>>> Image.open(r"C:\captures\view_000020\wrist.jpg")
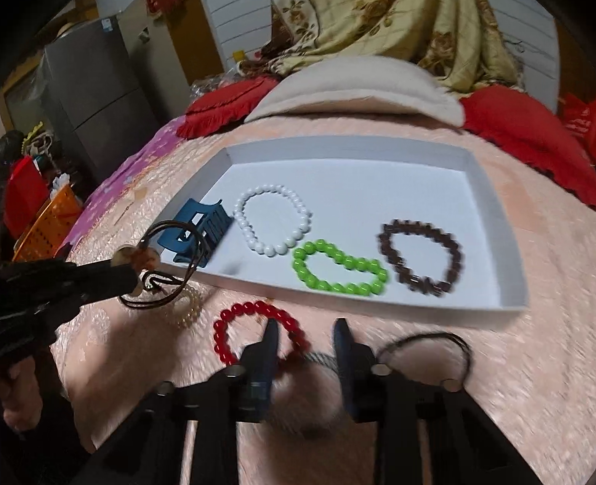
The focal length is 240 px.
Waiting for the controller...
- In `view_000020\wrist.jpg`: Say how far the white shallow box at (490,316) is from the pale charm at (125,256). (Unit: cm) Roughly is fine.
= 23
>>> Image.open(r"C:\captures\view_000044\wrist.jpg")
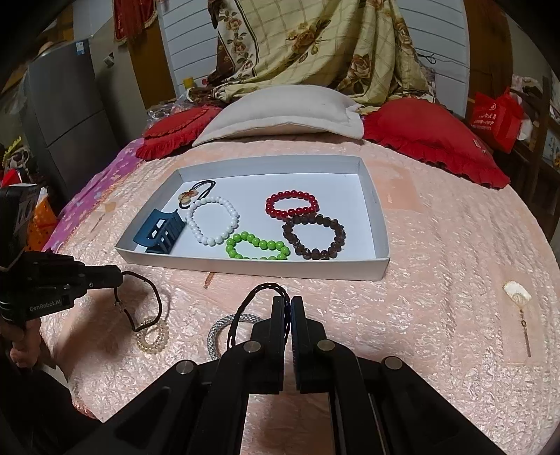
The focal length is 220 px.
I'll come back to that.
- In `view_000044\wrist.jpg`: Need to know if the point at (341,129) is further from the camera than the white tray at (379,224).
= yes
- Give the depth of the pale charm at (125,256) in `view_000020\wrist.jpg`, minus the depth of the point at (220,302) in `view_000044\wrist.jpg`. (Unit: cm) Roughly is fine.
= -8
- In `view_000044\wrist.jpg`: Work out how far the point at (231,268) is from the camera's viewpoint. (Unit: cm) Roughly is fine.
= 21
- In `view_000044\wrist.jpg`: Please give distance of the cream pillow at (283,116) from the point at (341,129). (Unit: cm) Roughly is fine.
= 13
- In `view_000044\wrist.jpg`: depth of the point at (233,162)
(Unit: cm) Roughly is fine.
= 35
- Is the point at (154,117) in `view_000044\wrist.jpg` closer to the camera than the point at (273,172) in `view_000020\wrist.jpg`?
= no
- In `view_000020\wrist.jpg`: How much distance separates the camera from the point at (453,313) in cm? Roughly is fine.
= 11
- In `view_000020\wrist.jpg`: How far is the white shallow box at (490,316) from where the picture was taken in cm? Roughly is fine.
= 10
